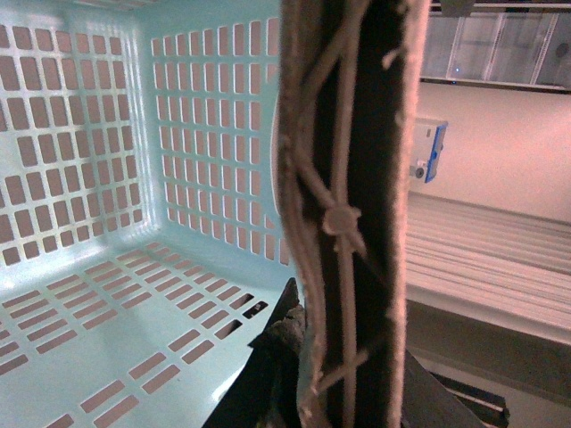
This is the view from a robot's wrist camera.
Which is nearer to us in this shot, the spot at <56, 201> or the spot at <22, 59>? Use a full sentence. Out of the spot at <56, 201> and the spot at <22, 59>, closest to the camera is the spot at <22, 59>.
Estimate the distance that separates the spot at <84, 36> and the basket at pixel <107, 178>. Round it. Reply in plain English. Straight-line distance, the spot at <84, 36> to the basket at pixel <107, 178>: 0.11 m.
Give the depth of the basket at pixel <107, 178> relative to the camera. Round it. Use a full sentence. Seen from the camera, the basket at pixel <107, 178> lies at a depth of 0.32 m.
